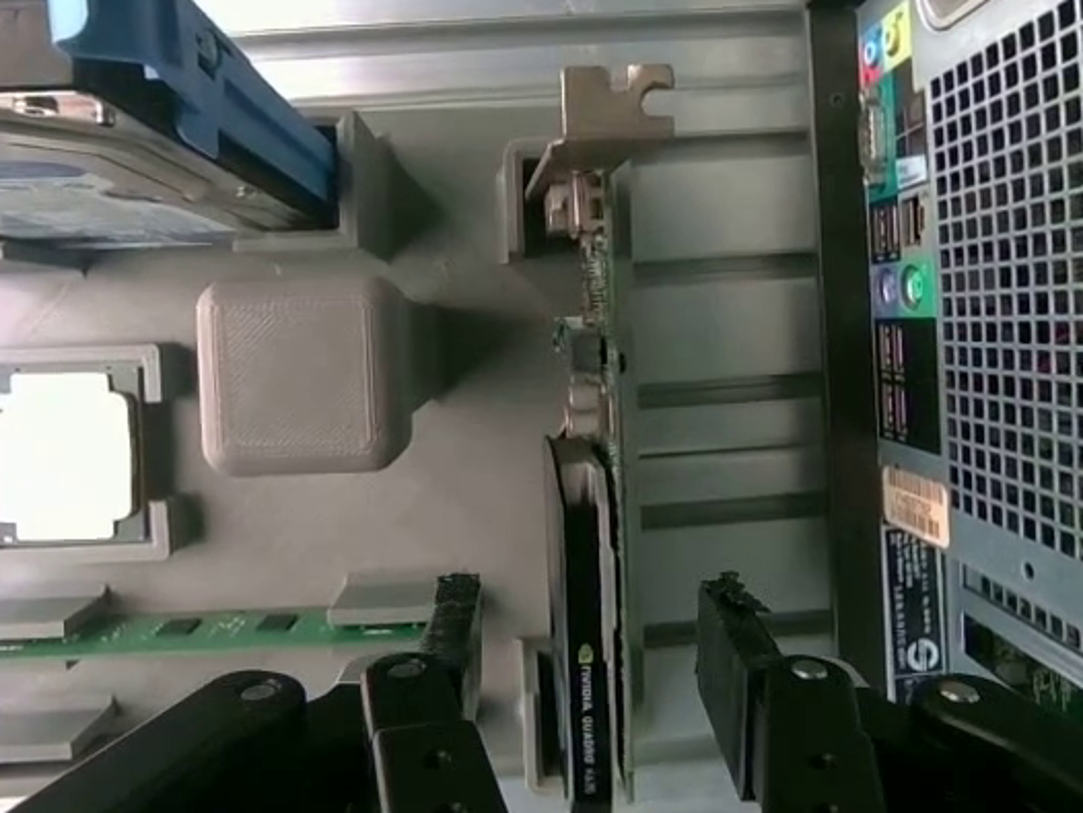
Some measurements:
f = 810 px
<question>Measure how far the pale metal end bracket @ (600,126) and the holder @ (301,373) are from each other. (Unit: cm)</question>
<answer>Around 6.3 cm, point to point.</answer>
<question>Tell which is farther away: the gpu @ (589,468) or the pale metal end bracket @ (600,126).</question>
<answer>The gpu is more distant.</answer>
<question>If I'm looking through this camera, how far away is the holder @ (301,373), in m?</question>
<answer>0.116 m or so.</answer>
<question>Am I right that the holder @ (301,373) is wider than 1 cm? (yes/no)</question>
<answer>yes</answer>
